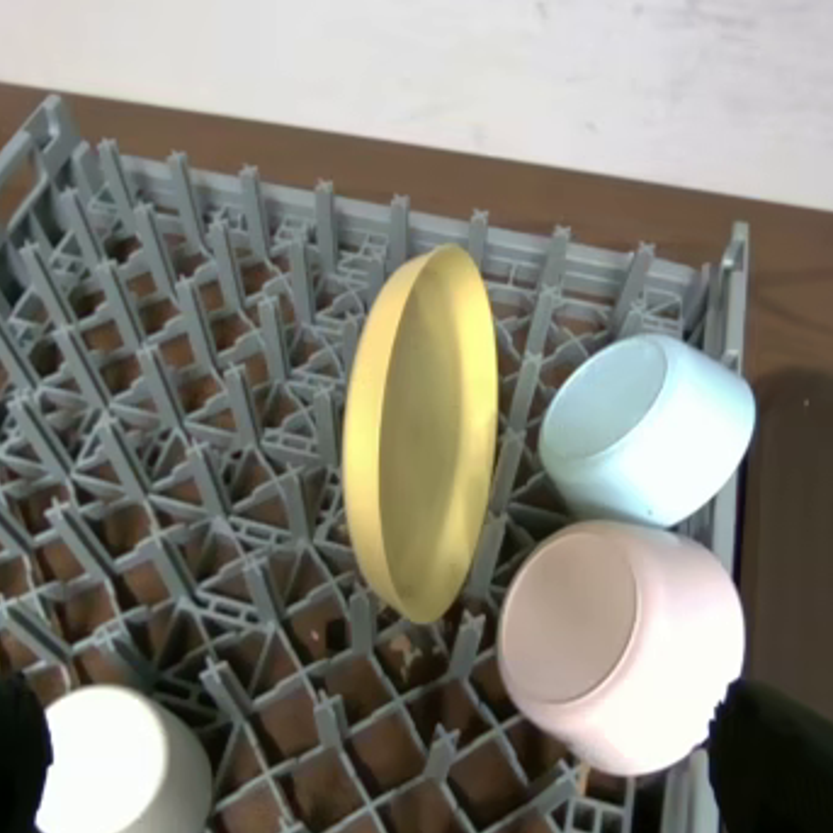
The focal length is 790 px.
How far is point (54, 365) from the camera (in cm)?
54.6
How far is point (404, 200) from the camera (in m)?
0.53
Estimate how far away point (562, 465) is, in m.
0.42
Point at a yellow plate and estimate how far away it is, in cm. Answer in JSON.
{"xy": [423, 375], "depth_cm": 40.7}
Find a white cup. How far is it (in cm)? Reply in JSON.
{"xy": [649, 421], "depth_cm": 38.6}
